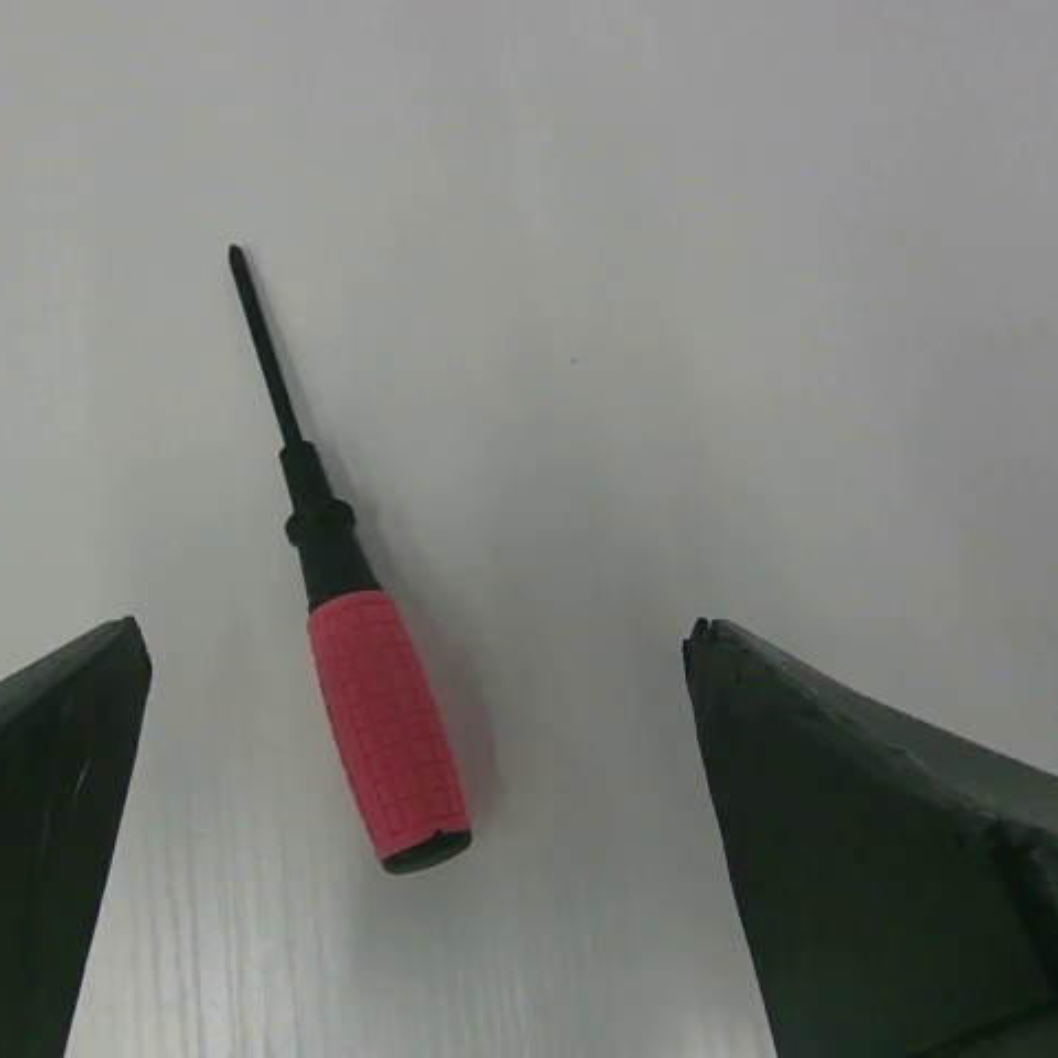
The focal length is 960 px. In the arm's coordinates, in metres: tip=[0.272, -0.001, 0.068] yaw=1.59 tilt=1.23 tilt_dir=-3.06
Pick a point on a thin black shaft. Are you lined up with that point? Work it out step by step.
Thin black shaft: at (239, 258)
Going straight down, the gripper lands at: (465, 700)
Gap right in the image ≈ -0.058 m
Gap up in the image ≈ 0.116 m
Image right, in the arm's axes = (cos(yaw), sin(yaw)) = (cos(1.59), sin(1.59)) = (-0.019, 1.000)
Image up, in the arm's axes = (-sin(yaw), cos(yaw)) = (-1.000, -0.019)
Move = gap right * image right + gap up * image up = -0.058 * (-0.019, 1.000) + 0.116 * (-1.000, -0.019) = (-0.115, -0.060) m
Goal = tip + move = (0.272, -0.001) + (-0.115, -0.060) = (0.157, -0.061) m
Length of the move = sqrt((-0.115)^2 + (-0.060)^2) = 0.130 m
Lined up (within 0.02 m)? 0.130 >= 0.02, so no
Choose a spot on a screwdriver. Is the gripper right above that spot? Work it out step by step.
Screwdriver: at (380, 706)
Going straight down, the gripper lands at: (465, 700)
Gap right in the image ≈ -0.014 m
Gap up in the image ≈ -0.005 m
Image right, in the arm's axes = (cos(yaw), sin(yaw)) = (cos(1.59), sin(1.59)) = (-0.019, 1.000)
Image up, in the arm's axes = (-sin(yaw), cos(yaw)) = (-1.000, -0.019)
Move = gap right * image right + gap up * image up = -0.014 * (-0.019, 1.000) + (-0.005) * (-1.000, -0.019) = (0.005, -0.014) m
Goal = tip + move = (0.272, -0.001) + (0.005, -0.014) = (0.277, -0.015) m
Length of the move = sqrt(0.005^2 + (-0.014)^2) = 0.015 m
Lined up (within 0.02 m)? 0.015 < 0.02, so yes
